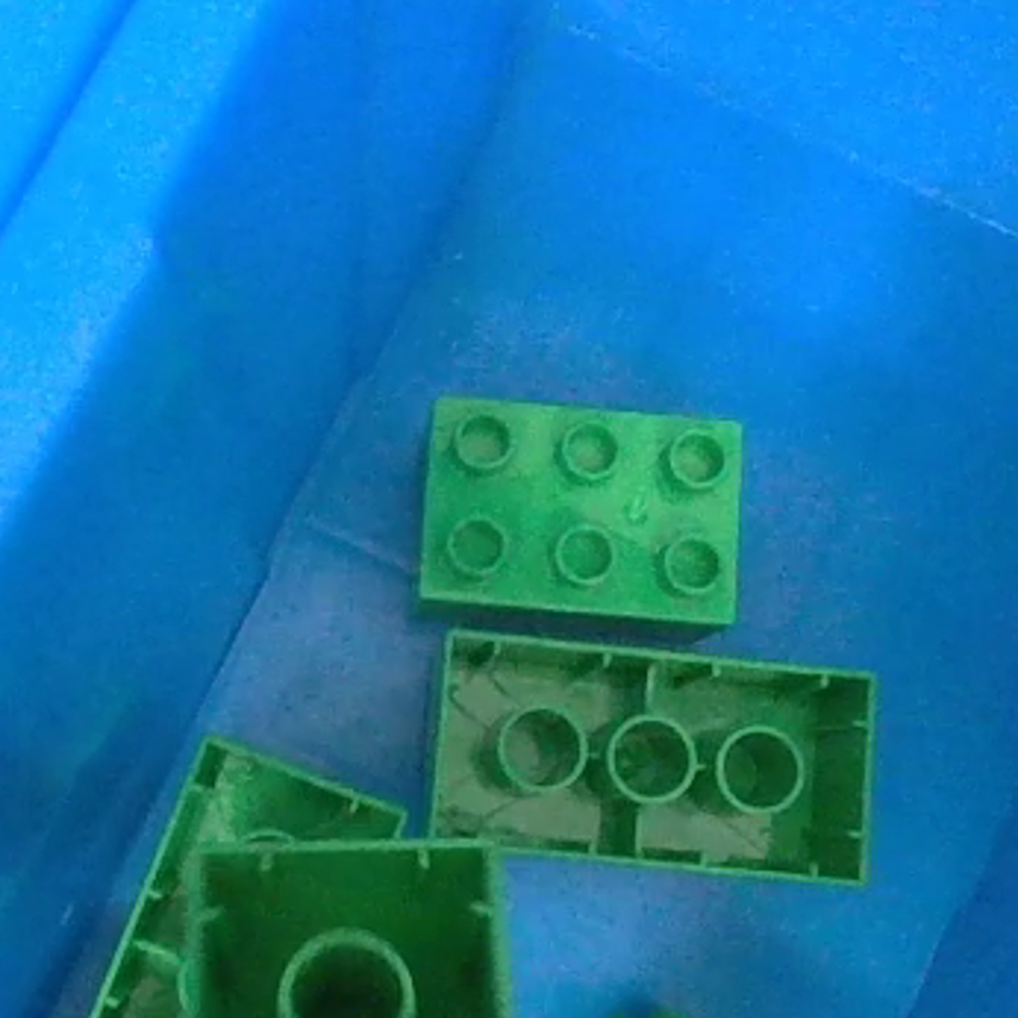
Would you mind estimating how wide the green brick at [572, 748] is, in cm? Approximately 3.1 cm
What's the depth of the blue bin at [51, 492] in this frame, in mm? Approximately 86 mm
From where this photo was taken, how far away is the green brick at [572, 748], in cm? Approximately 16.9 cm
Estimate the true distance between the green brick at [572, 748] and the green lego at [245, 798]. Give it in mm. Approximately 48 mm
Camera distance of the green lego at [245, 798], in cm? Approximately 16.9 cm
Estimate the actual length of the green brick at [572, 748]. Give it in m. Approximately 0.063 m
